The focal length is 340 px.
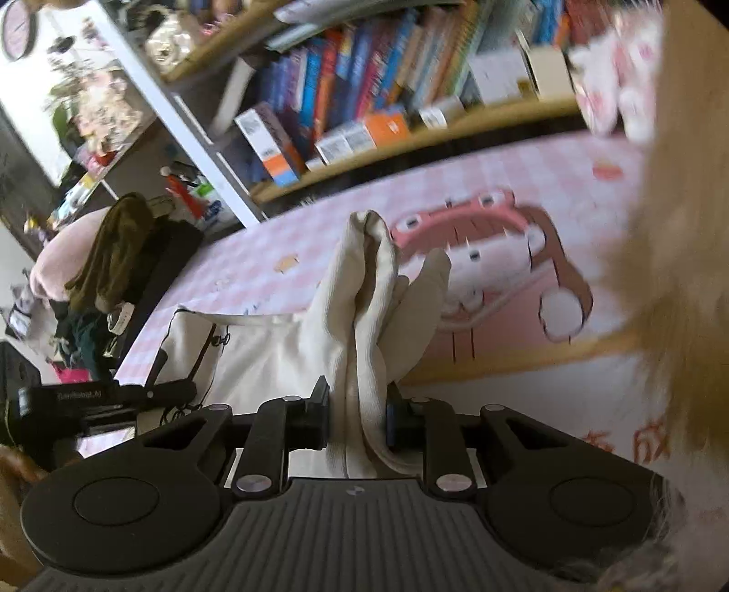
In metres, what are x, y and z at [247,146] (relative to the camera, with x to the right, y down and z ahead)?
(-0.204, -0.302, 0.584)

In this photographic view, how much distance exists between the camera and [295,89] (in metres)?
0.475

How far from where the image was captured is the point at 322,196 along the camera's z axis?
0.564 m

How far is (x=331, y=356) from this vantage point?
0.121 meters

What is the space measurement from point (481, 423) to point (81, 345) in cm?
79.2

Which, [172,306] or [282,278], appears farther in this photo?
[172,306]

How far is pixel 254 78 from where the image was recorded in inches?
18.19

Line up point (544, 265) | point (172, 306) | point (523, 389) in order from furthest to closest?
1. point (172, 306)
2. point (544, 265)
3. point (523, 389)

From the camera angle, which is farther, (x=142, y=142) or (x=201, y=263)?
(x=142, y=142)

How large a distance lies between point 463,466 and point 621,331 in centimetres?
18.5

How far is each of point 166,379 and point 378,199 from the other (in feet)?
1.106

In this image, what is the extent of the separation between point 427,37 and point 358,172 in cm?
24.6

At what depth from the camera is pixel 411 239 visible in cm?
34.2

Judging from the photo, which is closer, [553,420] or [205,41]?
[553,420]

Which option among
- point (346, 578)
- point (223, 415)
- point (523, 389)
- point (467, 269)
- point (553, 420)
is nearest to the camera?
point (346, 578)

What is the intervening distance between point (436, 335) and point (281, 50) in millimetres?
464

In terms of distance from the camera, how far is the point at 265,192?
0.576 meters

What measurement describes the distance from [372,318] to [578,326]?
0.515 feet

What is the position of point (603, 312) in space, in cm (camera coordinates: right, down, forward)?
(16.9, 0.6, 18.4)

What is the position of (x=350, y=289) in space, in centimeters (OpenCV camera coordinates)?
(-0.1, -0.5, 13.2)

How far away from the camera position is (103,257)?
0.526 m

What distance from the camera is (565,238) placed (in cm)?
24.2

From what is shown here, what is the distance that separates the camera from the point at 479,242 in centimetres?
29.0
